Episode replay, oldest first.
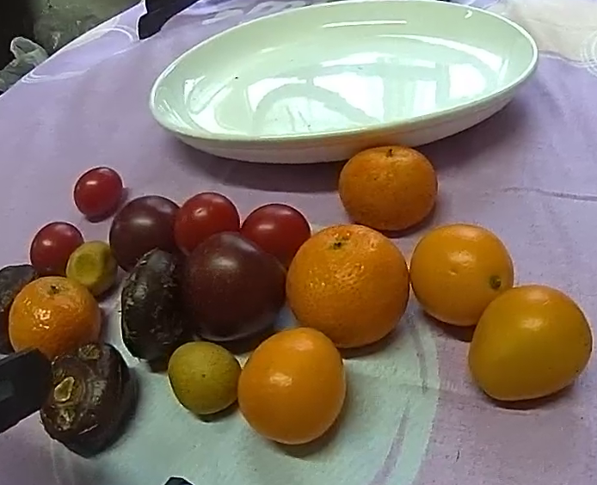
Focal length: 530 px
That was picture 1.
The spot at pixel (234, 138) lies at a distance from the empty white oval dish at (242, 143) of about 5 mm.
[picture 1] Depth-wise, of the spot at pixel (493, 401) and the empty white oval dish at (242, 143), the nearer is the spot at pixel (493, 401).
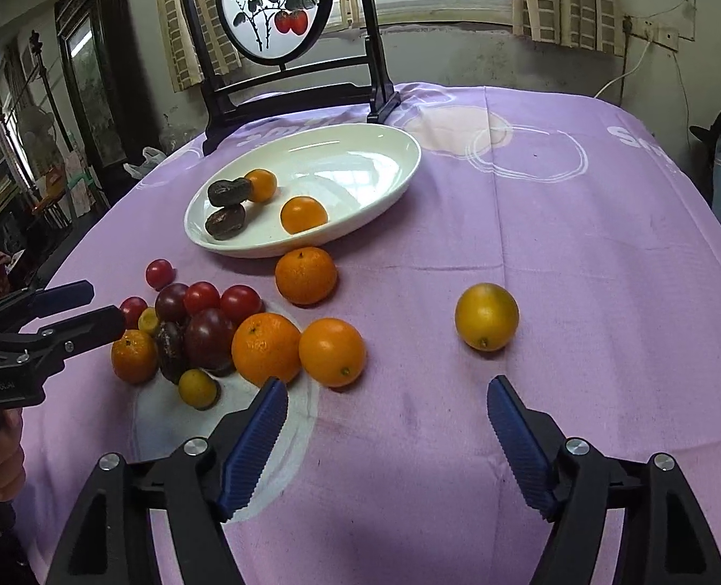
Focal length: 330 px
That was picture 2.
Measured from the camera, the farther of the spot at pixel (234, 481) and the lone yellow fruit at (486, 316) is the lone yellow fruit at (486, 316).
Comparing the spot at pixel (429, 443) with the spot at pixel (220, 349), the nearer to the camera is the spot at pixel (429, 443).
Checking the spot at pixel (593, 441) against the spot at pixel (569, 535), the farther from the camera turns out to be the spot at pixel (593, 441).
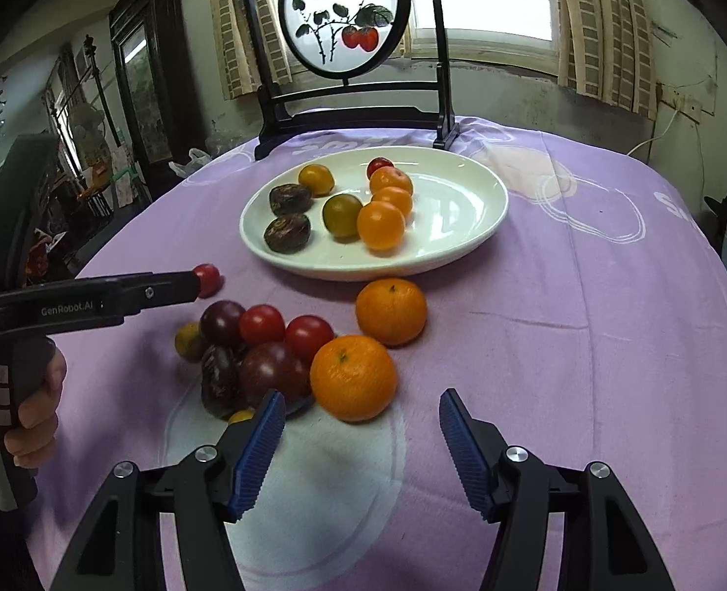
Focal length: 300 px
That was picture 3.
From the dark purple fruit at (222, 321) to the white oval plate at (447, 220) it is 208 mm.
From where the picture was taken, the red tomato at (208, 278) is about 241 mm away.
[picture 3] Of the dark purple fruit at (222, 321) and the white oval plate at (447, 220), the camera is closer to the dark purple fruit.
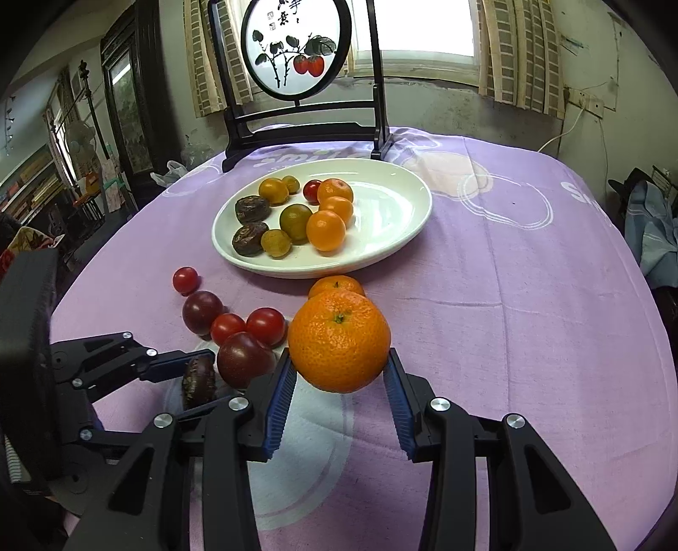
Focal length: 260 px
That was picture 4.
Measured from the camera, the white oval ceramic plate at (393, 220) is 281 mm away.
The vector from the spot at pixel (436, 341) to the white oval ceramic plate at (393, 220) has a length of 150 mm.
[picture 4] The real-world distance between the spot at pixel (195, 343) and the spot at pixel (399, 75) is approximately 1106 mm.
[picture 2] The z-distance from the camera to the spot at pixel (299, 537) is 130 mm.
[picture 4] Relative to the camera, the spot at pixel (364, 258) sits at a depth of 200 mm.
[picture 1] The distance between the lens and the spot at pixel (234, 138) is 259 mm.
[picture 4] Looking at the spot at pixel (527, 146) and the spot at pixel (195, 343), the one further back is the spot at pixel (527, 146).
